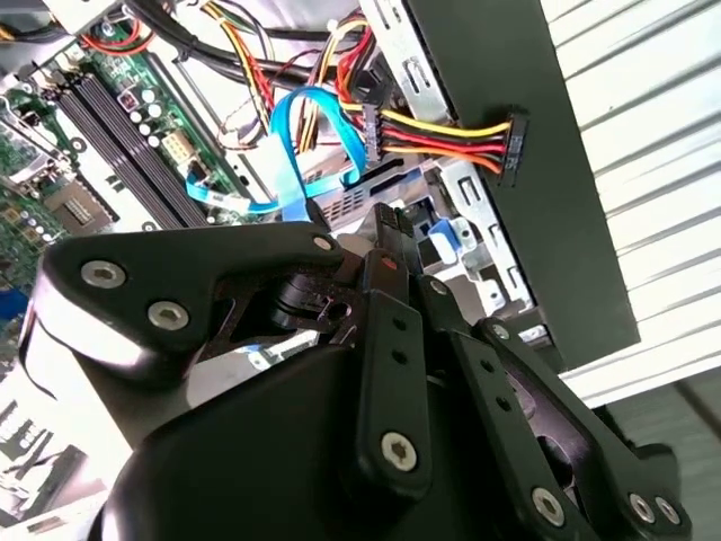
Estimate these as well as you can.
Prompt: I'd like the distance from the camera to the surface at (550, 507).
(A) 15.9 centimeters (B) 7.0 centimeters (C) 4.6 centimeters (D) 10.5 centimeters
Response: B

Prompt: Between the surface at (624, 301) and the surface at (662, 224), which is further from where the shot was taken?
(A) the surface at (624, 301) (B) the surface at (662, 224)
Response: B

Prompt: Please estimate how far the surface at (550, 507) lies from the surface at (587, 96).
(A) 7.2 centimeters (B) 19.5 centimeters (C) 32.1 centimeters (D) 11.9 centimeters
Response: C

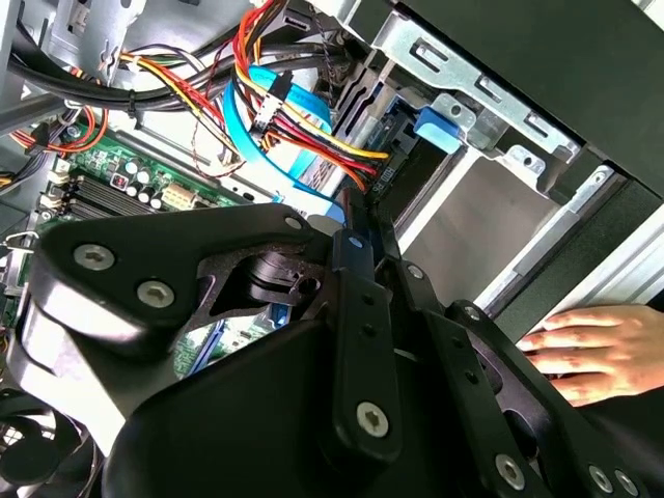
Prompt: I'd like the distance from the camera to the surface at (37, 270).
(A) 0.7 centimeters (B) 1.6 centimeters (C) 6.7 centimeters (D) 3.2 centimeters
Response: C

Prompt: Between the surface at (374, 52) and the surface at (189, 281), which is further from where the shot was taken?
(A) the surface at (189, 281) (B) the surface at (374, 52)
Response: B

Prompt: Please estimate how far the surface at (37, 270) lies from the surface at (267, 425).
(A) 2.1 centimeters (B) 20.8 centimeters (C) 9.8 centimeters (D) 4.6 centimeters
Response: D

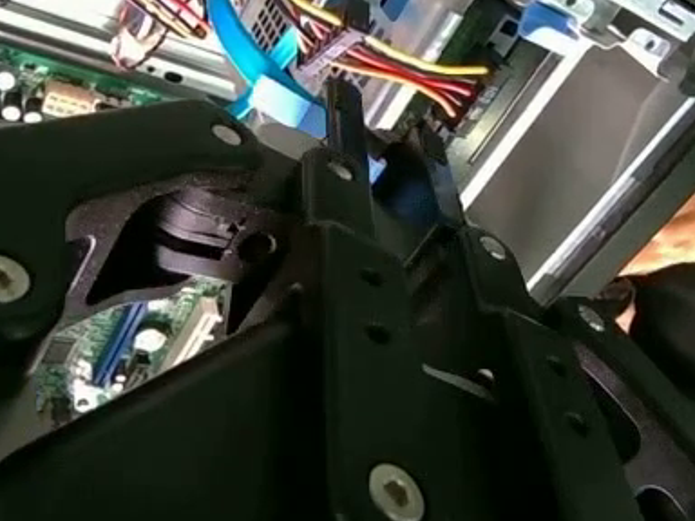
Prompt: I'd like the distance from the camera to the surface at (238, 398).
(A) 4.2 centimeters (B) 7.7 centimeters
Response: B

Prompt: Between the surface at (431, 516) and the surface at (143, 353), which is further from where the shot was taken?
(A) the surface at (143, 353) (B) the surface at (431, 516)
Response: A

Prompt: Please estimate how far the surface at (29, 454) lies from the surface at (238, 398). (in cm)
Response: 2.2 centimeters

